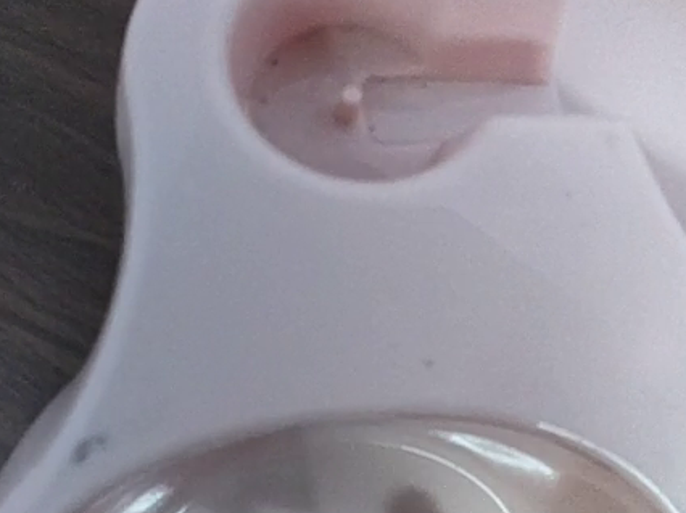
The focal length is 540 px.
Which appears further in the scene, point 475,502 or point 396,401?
point 475,502

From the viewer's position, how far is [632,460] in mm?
62

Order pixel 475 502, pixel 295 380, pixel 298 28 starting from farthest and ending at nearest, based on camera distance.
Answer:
pixel 475 502 > pixel 298 28 > pixel 295 380

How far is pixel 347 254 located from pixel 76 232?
0.076m

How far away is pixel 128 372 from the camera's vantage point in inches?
2.26

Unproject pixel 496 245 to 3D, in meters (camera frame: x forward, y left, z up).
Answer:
(0.062, -0.018, 0.002)

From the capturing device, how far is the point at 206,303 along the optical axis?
0.059 metres

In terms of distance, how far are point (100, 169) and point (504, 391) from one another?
9.4 cm

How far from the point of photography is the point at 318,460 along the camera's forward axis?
4.00 inches

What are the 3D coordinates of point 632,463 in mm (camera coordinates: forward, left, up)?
(62, -39, -26)

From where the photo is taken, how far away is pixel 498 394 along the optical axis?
0.200 ft

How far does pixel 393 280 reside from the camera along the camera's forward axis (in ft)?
0.200

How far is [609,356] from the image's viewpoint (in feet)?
0.205

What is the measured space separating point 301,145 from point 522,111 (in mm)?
41

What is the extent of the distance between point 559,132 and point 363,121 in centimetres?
3.4

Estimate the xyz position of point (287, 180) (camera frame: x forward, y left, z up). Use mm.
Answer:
(61, 6, 9)

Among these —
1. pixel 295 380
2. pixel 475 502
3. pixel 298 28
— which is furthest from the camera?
pixel 475 502

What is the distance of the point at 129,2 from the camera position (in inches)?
4.50

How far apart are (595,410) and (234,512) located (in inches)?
2.91

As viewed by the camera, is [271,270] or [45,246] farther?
[45,246]

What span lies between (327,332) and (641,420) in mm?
44

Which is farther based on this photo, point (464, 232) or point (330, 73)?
point (330, 73)

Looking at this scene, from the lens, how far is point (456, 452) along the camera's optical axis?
0.330 ft
